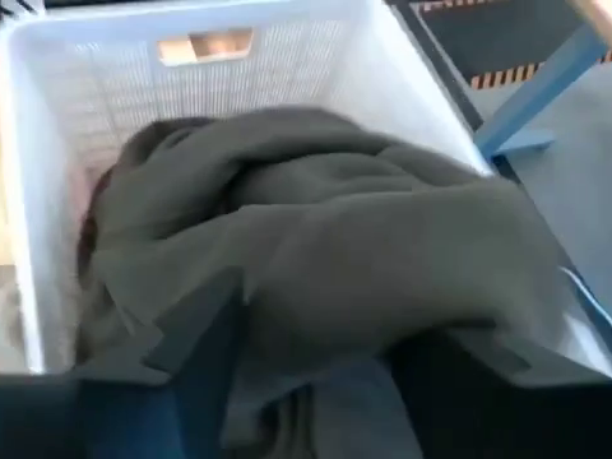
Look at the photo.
Prompt: How far from the camera would you say the olive garment at (332, 398) is?
Response: 10.2 centimeters

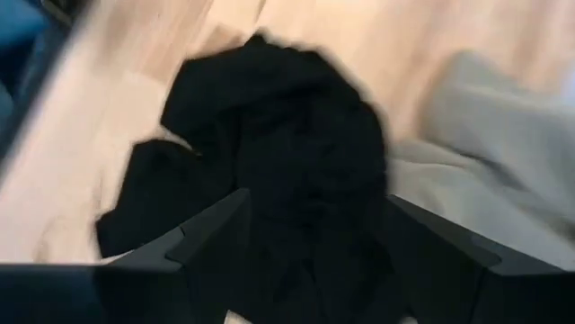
Prompt: How far from the camera would you say the point at (397, 98) is?
Response: 30.7 centimeters

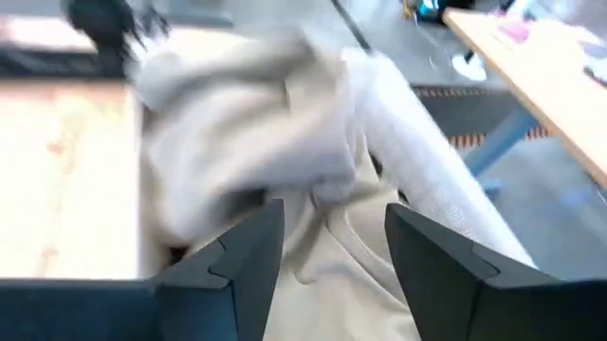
Prompt: How far from the camera would you say the point at (454, 275) is?
Response: 6.5 centimeters

